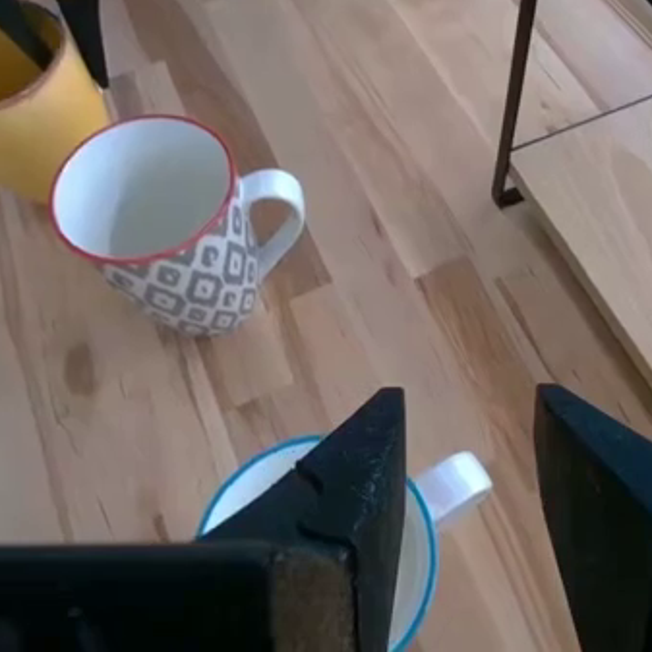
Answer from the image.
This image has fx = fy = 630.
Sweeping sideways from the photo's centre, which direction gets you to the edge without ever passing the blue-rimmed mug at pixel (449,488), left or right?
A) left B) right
A
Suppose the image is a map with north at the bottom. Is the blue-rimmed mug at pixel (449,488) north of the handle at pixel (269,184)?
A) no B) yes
B
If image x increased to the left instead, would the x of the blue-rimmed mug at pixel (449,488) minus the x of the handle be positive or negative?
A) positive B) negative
B
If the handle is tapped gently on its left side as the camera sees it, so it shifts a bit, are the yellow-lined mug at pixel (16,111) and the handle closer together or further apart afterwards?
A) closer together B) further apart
B
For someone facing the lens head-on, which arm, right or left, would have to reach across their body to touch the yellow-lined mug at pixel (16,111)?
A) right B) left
B
